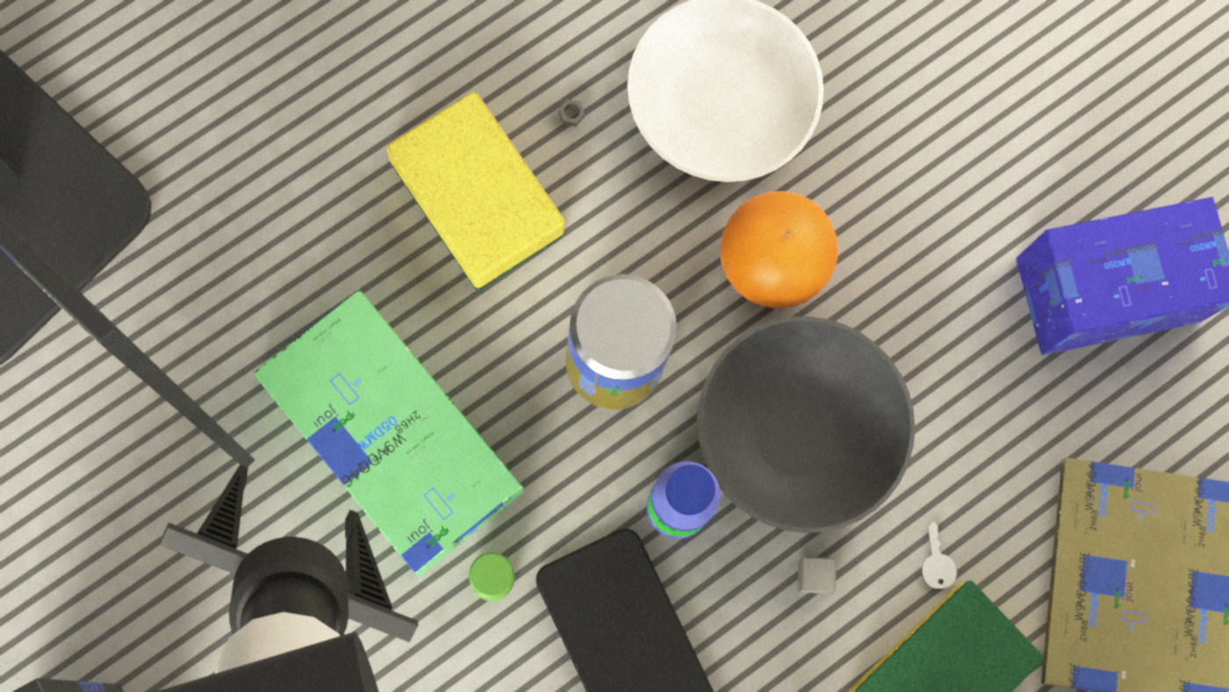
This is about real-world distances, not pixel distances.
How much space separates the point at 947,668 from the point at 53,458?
60.4 centimetres

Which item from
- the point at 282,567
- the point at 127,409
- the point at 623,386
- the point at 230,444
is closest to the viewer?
the point at 282,567

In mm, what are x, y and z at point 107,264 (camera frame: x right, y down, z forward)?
(-344, -55, 1215)

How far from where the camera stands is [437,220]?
3.932 ft

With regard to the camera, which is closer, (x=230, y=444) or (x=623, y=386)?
(x=230, y=444)

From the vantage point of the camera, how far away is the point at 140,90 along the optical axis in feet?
4.08

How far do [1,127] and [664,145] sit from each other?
1.486 feet

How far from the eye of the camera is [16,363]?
47.28 inches

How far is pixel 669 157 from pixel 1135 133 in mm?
337

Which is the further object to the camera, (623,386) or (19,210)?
(19,210)

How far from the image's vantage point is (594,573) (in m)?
1.18

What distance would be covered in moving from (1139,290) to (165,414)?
2.127 feet

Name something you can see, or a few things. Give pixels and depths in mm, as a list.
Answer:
- box (1125, 275): 1170 mm
- bowl (725, 89): 1259 mm

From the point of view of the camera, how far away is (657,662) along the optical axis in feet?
3.85

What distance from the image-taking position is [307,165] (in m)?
1.24

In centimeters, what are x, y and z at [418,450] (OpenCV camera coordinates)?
(-12.8, 6.8, 116.7)

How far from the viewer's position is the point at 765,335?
1.19m

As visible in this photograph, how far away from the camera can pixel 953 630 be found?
1166 mm
